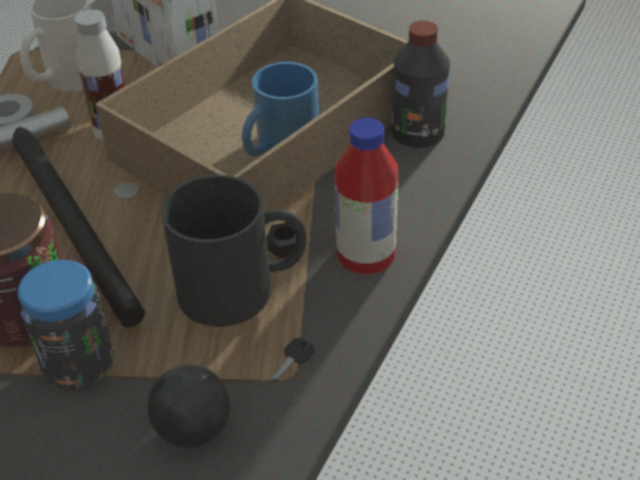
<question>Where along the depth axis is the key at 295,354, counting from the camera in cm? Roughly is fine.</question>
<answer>86</answer>
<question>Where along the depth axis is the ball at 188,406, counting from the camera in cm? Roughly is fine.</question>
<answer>76</answer>
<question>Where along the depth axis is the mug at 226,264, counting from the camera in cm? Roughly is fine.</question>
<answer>84</answer>
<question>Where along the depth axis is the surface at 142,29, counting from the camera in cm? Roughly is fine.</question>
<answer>119</answer>
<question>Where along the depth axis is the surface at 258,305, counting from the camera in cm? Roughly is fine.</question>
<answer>90</answer>
